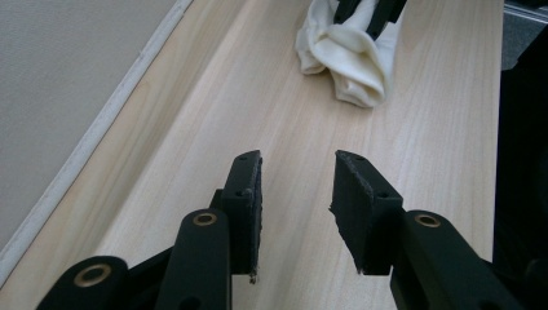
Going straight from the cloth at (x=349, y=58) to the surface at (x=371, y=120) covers 4 centimetres.
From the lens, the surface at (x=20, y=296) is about 14 centimetres away.
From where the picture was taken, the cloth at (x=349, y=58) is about 18 centimetres away.
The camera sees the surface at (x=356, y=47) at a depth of 17 centimetres.
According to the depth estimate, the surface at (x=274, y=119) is 19 centimetres from the camera.
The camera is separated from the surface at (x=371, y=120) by 19 centimetres.
